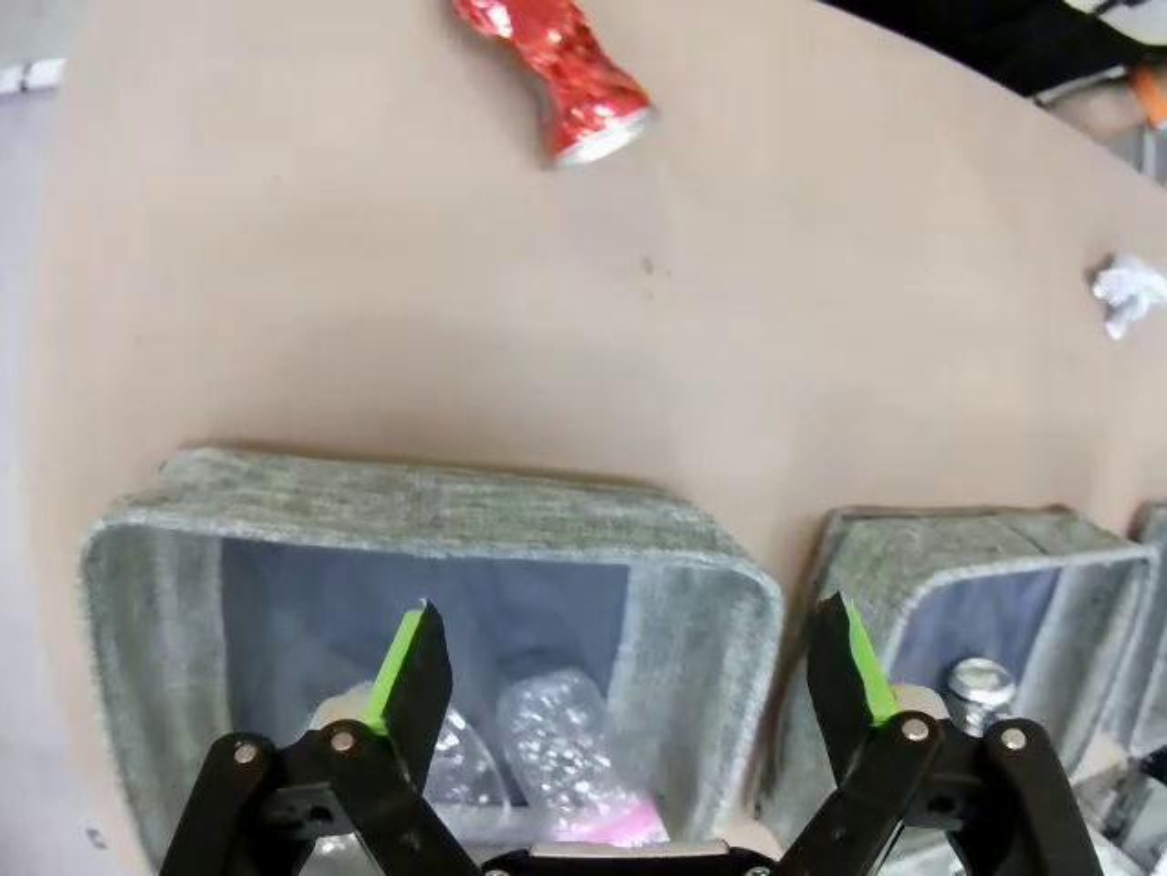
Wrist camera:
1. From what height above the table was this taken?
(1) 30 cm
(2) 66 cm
(1) 30 cm
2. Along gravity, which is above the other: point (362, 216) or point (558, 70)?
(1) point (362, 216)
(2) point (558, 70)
(2) point (558, 70)
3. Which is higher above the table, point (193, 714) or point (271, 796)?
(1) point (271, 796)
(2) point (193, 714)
(1) point (271, 796)
